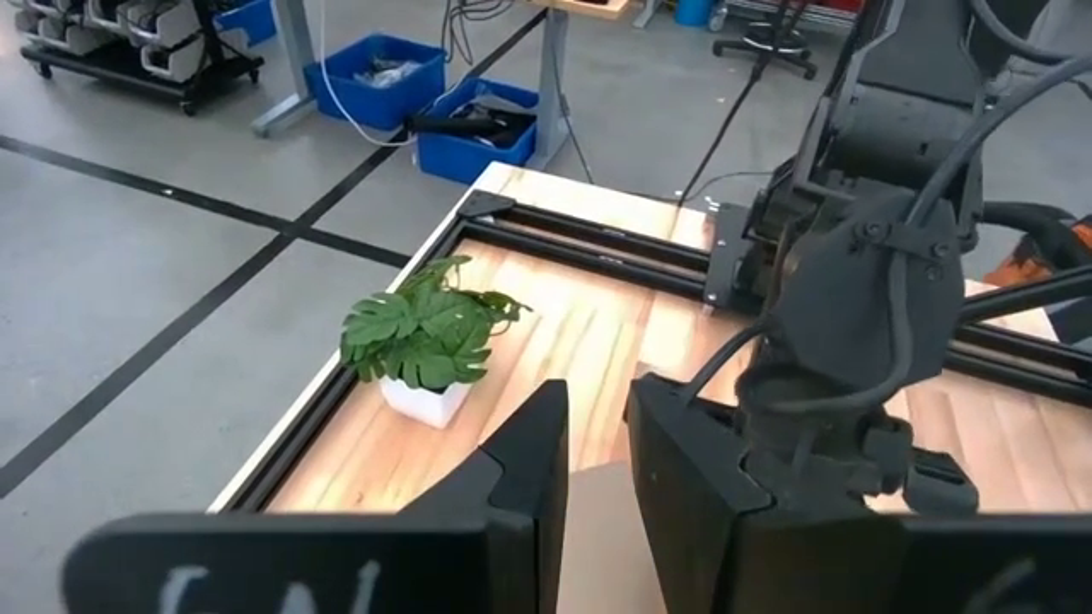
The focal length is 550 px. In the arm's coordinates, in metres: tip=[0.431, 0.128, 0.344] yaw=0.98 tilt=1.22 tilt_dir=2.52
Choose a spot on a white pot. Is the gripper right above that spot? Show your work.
White pot: at (418, 403)
Where the gripper would land: below the image
Offset right in the image ≈ -0.102 m
Offset up in the image ≈ 0.240 m
Image right, in the arm's axes = (cos(yaw), sin(yaw)) = (cos(0.98), sin(0.98)) = (0.557, 0.830)
Image up, in the arm's axes = (-sin(yaw), cos(yaw)) = (-0.830, 0.557)
Move = offset right × image right + offset up × image up = -0.102 × (0.557, 0.830) + 0.240 × (-0.830, 0.557) = (-0.256, 0.049) m
Target = tip + move = (0.431, 0.128) + (-0.256, 0.049) = (0.175, 0.177) m
Length of the move = √((-0.256)² + 0.049²) = 0.261 m
Lined up (within 0.02 m)? 0.261 ≥ 0.02, so no
